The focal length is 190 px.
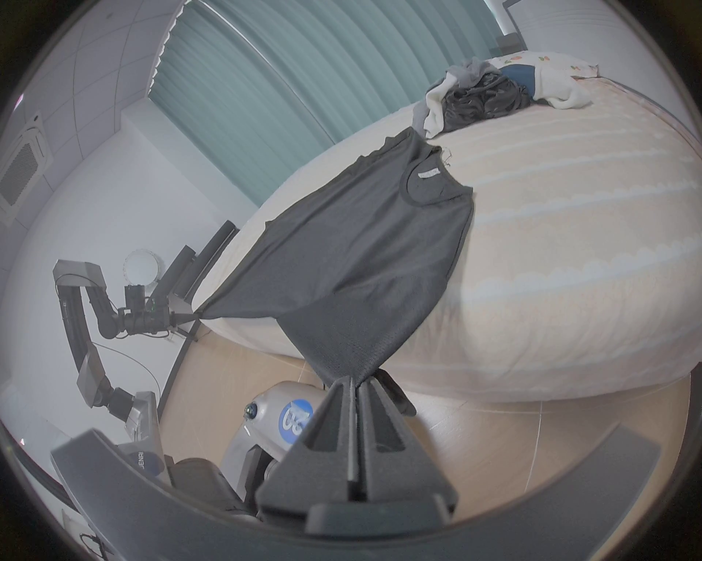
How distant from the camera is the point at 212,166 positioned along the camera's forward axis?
77.27 inches

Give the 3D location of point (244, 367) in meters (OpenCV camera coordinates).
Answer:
(-0.661, 0.539, 1.020)

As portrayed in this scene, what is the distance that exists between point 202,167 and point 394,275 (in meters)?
3.026

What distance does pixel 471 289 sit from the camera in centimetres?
13.1

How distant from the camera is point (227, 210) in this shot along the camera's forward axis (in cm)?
223.1

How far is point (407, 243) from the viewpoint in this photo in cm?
18.1

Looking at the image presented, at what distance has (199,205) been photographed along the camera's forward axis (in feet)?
6.459

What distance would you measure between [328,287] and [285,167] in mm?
2205

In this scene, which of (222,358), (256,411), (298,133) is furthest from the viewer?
(298,133)

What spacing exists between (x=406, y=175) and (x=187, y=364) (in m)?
2.680

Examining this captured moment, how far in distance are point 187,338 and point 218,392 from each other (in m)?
1.464

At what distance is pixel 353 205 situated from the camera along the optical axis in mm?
294

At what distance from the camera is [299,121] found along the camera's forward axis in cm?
137.8

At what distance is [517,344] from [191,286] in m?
2.732

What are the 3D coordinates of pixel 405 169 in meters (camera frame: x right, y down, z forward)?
(0.091, -0.182, 0.278)

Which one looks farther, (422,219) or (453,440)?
(453,440)

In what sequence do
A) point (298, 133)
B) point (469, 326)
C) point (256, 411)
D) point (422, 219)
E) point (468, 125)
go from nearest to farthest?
point (469, 326) → point (422, 219) → point (468, 125) → point (256, 411) → point (298, 133)

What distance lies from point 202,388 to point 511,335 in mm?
1915

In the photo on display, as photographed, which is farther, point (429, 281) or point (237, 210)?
point (237, 210)

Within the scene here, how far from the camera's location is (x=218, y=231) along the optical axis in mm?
2146

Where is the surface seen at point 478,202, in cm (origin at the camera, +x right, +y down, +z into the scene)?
(13.7, -8.3, 17.2)

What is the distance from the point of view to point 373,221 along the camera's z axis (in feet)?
0.767
